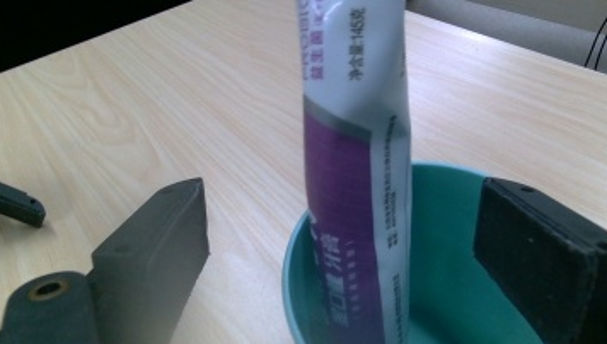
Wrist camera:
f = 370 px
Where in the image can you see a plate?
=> I don't see a plate.
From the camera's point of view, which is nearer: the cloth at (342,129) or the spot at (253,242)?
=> I don't see any cloth in this image.
